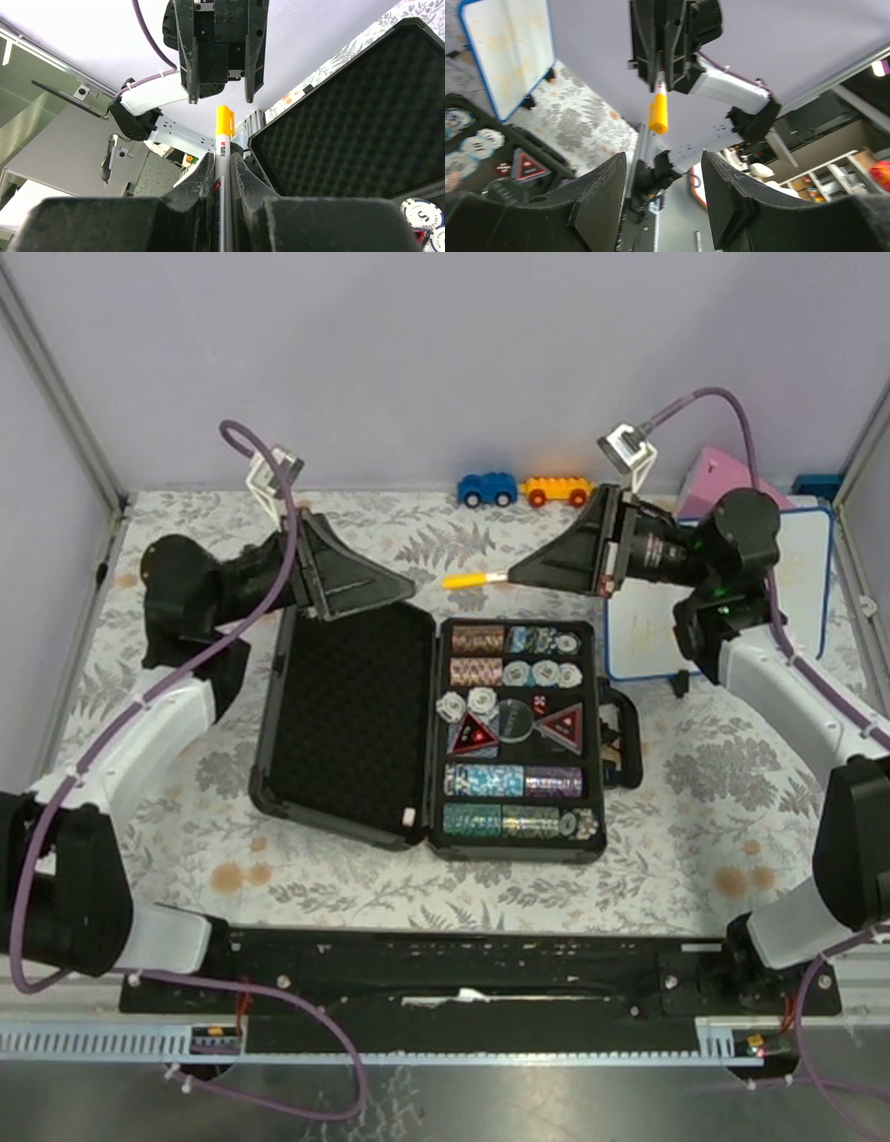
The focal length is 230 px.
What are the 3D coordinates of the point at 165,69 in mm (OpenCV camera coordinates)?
(-202, -196, 801)

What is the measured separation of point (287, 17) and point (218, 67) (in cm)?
51.1

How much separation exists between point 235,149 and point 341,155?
0.30 m

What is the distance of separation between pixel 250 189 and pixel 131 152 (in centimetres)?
102.6

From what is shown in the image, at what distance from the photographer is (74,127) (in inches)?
94.47

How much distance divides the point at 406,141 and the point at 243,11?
0.30 m

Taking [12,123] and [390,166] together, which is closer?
[390,166]

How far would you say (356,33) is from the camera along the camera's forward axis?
697 millimetres

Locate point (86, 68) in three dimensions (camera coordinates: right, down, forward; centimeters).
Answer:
(-49.3, -20.7, 82.4)

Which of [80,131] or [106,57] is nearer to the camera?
[106,57]

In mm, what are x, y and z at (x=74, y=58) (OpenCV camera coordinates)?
(-521, -237, 802)

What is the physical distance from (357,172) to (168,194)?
0.38 metres

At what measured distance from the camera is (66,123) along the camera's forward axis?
2375 mm

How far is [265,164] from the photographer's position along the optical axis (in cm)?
46.8

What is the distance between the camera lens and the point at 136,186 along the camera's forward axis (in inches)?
96.23

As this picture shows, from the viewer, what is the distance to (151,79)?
18.12 inches

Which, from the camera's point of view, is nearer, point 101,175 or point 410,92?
point 410,92

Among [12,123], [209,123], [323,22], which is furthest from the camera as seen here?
[12,123]

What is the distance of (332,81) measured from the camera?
1.248 feet

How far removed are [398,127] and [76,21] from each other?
87.9 cm

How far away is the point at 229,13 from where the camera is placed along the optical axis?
261 millimetres

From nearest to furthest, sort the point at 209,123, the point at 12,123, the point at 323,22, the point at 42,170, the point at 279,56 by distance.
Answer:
the point at 323,22, the point at 279,56, the point at 209,123, the point at 42,170, the point at 12,123

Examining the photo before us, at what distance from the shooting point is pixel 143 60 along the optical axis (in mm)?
781
